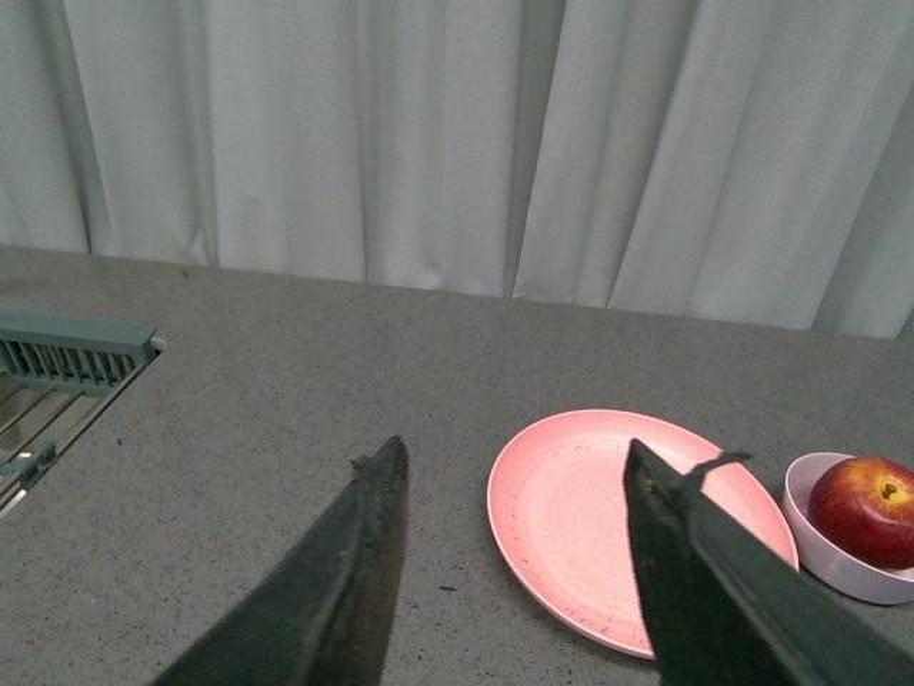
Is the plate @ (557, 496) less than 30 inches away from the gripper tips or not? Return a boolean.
true
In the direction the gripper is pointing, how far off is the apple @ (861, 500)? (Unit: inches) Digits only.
8.5
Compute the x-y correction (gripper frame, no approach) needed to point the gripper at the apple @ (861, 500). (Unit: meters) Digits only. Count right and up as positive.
(+0.278, -0.225)
